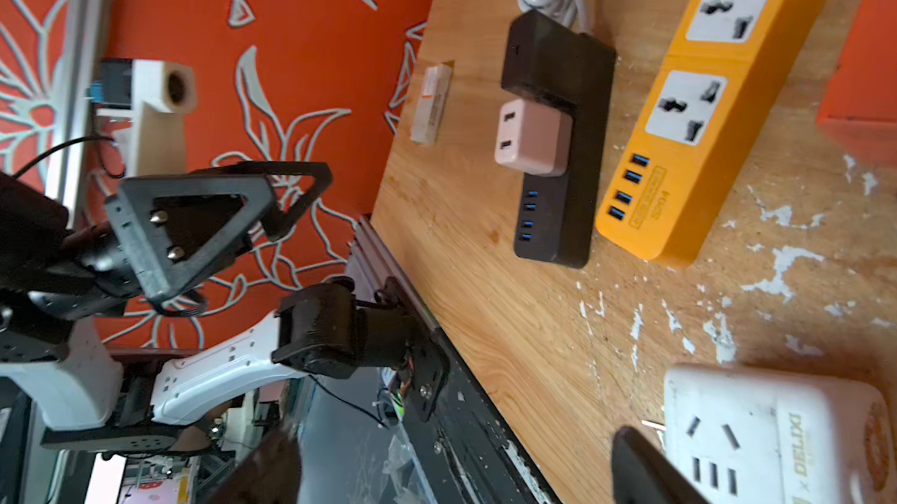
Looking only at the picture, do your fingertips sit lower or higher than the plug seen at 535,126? Lower.
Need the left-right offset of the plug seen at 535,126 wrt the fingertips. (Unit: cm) Right: 5.3 centimeters.
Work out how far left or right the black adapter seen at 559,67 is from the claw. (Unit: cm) Right: 7.1 centimeters.
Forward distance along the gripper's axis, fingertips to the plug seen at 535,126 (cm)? Around 20.7 centimeters.
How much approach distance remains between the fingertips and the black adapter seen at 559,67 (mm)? Around 232 millimeters.
